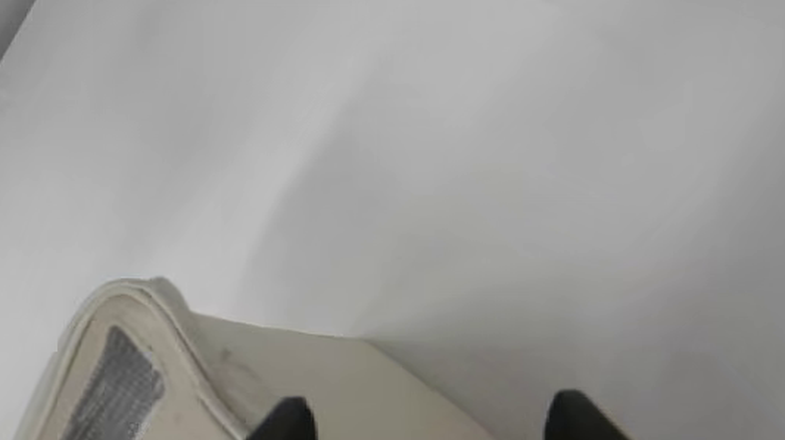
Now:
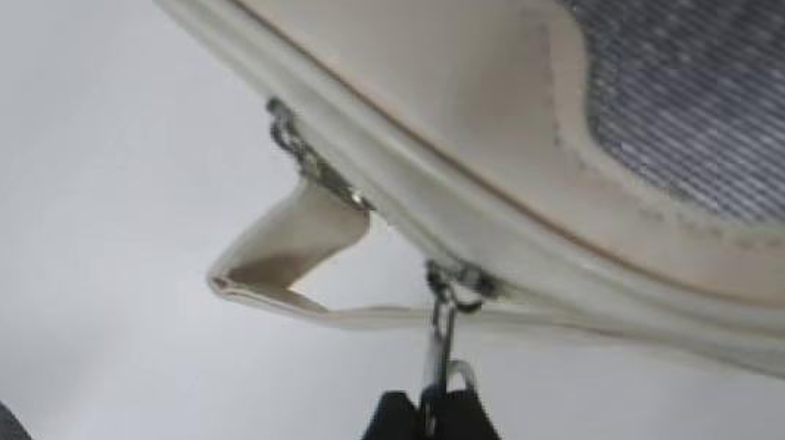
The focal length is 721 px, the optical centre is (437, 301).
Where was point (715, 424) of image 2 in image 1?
out of view
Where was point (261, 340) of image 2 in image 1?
out of view
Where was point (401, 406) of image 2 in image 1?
on the gripper
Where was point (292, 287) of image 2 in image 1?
out of view
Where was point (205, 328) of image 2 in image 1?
out of view
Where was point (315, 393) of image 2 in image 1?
out of view
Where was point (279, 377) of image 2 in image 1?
out of view
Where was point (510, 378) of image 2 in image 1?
out of view
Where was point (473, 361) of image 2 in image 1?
out of view
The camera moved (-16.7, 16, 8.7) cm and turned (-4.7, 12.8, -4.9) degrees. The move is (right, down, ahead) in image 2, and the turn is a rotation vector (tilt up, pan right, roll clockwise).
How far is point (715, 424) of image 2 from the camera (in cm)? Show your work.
Match in image 1: out of view, so can't triangulate
Depth by eye: about 20.6 cm
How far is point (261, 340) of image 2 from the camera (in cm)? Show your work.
Match in image 1: out of view, so can't triangulate
Depth by eye: about 26.1 cm
